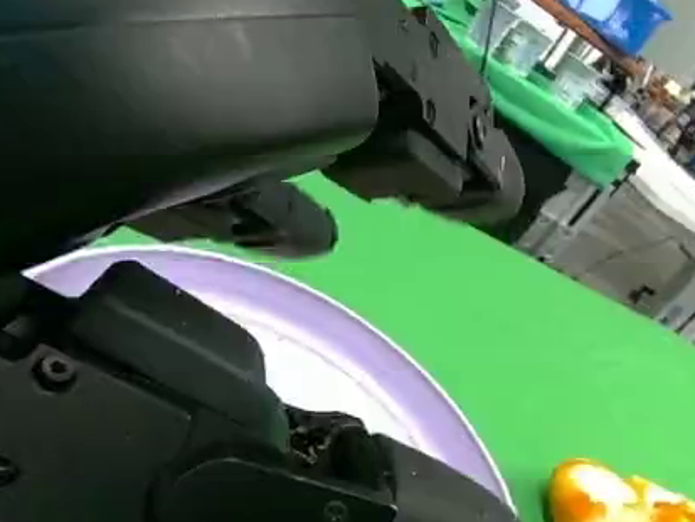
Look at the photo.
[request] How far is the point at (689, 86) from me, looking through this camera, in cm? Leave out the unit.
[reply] 114.3
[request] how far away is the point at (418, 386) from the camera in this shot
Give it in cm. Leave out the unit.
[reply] 28.3
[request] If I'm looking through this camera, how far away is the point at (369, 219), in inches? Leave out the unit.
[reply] 18.6
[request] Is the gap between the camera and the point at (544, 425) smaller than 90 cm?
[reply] Yes
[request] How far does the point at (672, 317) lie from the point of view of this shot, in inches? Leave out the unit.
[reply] 46.6
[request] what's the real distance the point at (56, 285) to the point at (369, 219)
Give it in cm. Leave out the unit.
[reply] 27.1
